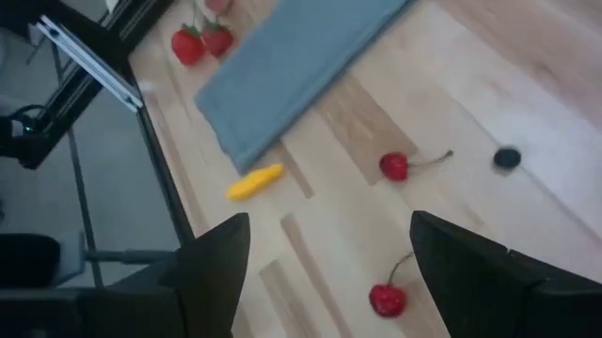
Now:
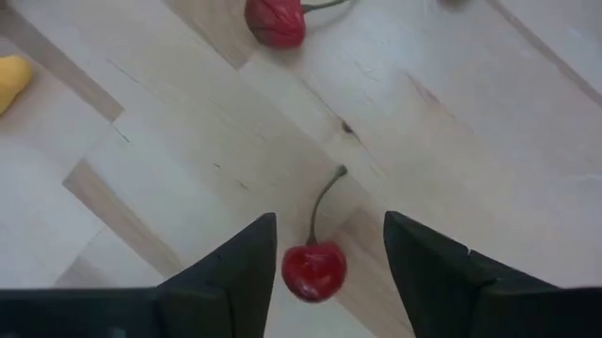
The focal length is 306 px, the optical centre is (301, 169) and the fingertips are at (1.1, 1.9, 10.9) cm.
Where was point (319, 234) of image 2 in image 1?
[397, 285]
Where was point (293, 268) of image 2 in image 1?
[375, 296]
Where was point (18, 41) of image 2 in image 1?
[281, 157]
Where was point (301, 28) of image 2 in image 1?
[405, 174]
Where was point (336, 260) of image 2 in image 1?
[400, 298]
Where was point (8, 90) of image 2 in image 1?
[273, 177]
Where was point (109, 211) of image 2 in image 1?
[295, 241]
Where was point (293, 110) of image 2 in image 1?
[395, 212]
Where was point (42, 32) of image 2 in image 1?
[291, 153]
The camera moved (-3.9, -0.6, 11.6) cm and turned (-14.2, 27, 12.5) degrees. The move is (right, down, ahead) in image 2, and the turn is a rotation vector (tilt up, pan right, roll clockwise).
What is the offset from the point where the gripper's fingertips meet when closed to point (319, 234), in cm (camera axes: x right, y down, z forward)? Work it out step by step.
Match in image 1: (397, 285)
Lens distortion: small
With the camera's turn undone = (397, 285) rotated by (14.2, -27, -12.5) degrees = (261, 195)
Disparity in x = 261 - 319 = -58 px
Pixels from centre = 261 - 301 = -40 px
Depth = (focal length * move right - pixels from centre * move ahead) / disparity = (306 * (-3.9) - (-40) * 11.6) / (-58) = (-1193.4 - (-464)) / (-58) = -729.4 / (-58) = 12.6 cm
Right of the camera = (x - centre x) * depth / focal length = (319 - 301) * 12.6 / 306 = 0.7 cm
Down from the camera = (y - centre y) * depth / focal length = (234 - 169) * 12.6 / 306 = 2.7 cm
Offset = (right, down, depth) - fingertips = (0.7, 2.7, 12.6) - (1.1, 1.9, 10.9) = (-0.4, 0.8, 1.7) cm
Between the fingers? maybe
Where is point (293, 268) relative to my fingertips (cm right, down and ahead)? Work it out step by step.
Match in image 1: (375, 296)
Lens distortion: small
With the camera's turn undone = (375, 296) rotated by (14.2, -27, -12.5) degrees = (244, 210)
Disparity in y = 210 - 268 = -58 px
Pixels from centre = 210 - 169 = 41 px
Depth = (focal length * move down - pixels from centre * move ahead) / disparity = (306 * (-0.6) - 41 * 11.6) / (-58) = (-183.6 - 475.6) / (-58) = -659.2 / (-58) = 11.4 cm
Right of the camera = (x - centre x) * depth / focal length = (293 - 301) * 11.4 / 306 = -0.3 cm
Down from the camera = (y - centre y) * depth / focal length = (268 - 169) * 11.4 / 306 = 3.7 cm
Offset = (right, down, depth) - fingertips = (-0.3, 3.7, 11.4) - (1.1, 1.9, 10.9) = (-1.4, 1.8, 0.5) cm
Between the fingers? no
